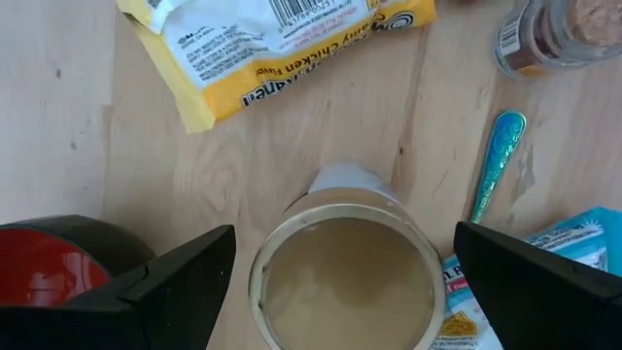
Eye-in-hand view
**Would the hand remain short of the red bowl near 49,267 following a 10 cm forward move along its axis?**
no

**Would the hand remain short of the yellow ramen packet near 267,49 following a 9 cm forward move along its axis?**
no

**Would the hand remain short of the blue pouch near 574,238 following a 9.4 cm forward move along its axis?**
no

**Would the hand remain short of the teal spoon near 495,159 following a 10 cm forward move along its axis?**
no

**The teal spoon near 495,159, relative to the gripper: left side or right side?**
right

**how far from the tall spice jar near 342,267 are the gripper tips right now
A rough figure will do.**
2 cm

